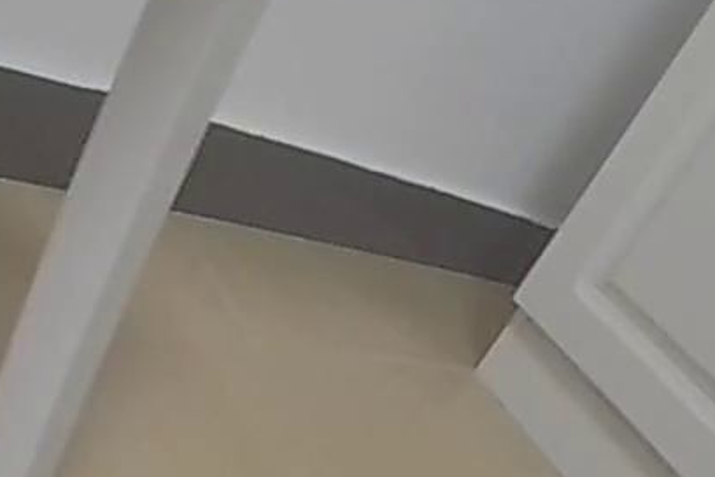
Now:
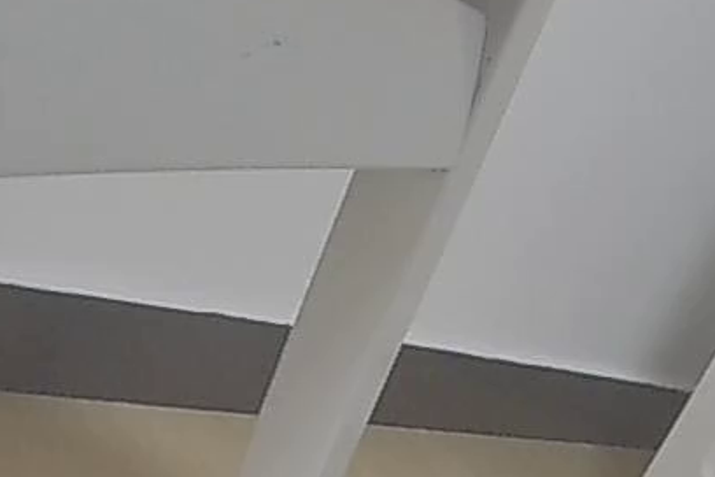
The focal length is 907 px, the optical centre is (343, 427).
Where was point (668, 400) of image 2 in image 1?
[540, 235]
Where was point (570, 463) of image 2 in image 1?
[445, 289]
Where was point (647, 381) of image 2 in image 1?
[524, 215]
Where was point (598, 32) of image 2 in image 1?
out of view
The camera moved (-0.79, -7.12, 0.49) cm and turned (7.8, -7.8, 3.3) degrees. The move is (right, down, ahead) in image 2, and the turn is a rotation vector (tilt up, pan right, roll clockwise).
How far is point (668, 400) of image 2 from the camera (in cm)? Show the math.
Same point in image 1: (540, 235)
Lens distortion: too large to triangulate
Estimated depth ~ 110.8 cm
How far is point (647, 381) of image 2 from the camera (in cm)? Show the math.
Same point in image 1: (524, 215)
Lens distortion: too large to triangulate
Estimated depth ~ 108.5 cm
